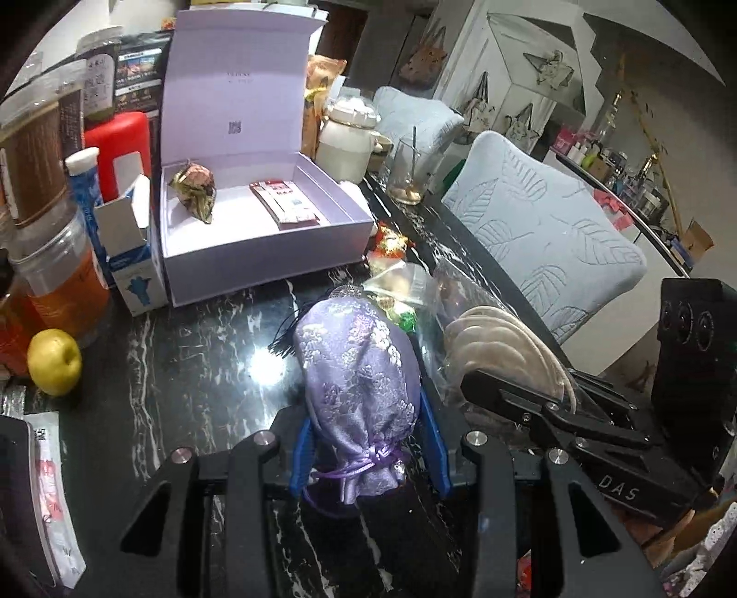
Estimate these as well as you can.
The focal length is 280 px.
**Question:** Is the red-and-white flat sachet pack located at <286, 207> nearer the camera than the surface at <416, 485> is? (Y/N)
**Answer:** N

**Question:** which of the crumpled gold-brown foil packet located at <194, 191> and the lavender brocade drawstring pouch located at <357, 373> does the camera see from farther away
**Answer:** The crumpled gold-brown foil packet lies farther out.

**Question:** Which is nearer in depth, the dark purple tassel located at <286, 341> or the surface at <244, 527>?
**Answer:** The surface at <244, 527>, it seems.

